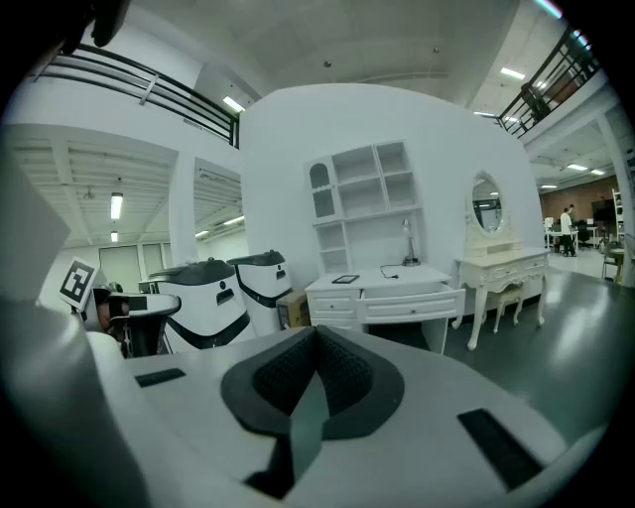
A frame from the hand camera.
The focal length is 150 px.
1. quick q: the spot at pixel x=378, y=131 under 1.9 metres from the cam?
Yes
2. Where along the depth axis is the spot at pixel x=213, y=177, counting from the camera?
Approximately 2.11 metres
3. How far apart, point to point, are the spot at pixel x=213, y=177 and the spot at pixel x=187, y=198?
Approximately 1.15 metres
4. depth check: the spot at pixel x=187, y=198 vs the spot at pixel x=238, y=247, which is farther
The spot at pixel x=238, y=247
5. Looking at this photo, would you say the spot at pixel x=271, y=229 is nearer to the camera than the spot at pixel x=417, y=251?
No
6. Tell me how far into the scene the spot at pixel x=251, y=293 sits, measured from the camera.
Approximately 1.21 metres
